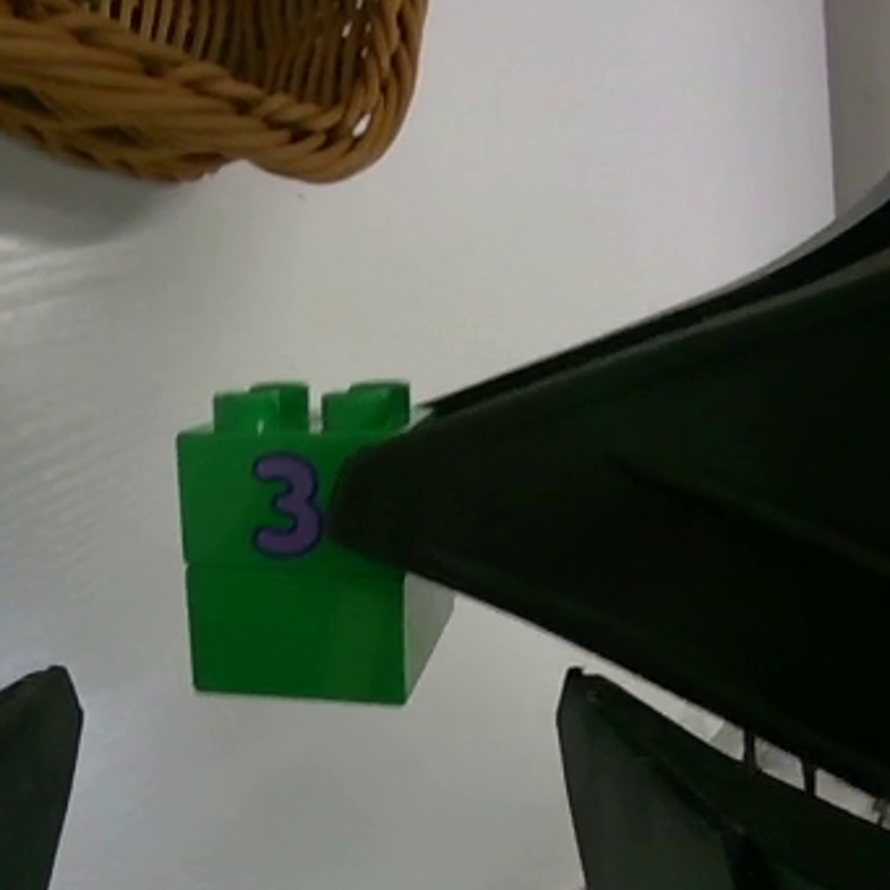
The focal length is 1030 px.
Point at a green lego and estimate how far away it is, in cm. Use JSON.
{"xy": [301, 619], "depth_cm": 14.6}
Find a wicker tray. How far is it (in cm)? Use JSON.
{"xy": [264, 53], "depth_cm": 26.7}
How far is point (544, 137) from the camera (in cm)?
39.4
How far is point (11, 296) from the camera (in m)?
0.24
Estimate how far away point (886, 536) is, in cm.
12.2
